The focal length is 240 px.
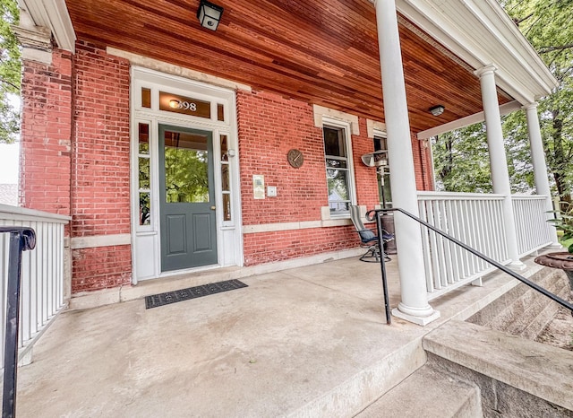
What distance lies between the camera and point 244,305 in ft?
7.39

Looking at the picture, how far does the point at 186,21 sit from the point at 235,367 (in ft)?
10.4

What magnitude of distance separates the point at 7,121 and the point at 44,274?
7839 mm

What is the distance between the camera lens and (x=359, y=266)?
3.65m

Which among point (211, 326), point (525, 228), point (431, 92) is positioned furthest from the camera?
point (431, 92)

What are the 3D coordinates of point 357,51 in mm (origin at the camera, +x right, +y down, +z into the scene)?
(947, -2091, 3170)

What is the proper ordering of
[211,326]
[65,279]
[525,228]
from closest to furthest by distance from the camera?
[211,326] < [65,279] < [525,228]

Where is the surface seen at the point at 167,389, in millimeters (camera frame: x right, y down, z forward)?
(-583, 886, 1170)

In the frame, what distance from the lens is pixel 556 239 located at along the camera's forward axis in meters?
4.44

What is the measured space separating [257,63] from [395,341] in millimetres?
3487

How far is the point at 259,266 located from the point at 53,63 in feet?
10.8

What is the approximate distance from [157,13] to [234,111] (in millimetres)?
1481

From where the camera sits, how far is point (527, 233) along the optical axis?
3658 mm

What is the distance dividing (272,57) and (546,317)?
479 cm

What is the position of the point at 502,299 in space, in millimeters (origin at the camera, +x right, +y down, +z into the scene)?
(2097, 873, 2311)

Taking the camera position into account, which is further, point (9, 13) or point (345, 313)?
point (9, 13)

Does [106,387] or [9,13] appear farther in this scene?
[9,13]

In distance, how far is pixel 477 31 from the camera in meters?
2.77

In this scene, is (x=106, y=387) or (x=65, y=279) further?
(x=65, y=279)

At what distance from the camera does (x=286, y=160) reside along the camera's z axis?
13.3 feet

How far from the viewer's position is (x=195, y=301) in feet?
7.94

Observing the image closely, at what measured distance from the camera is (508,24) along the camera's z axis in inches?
115

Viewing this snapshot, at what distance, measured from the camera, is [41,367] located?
4.66ft
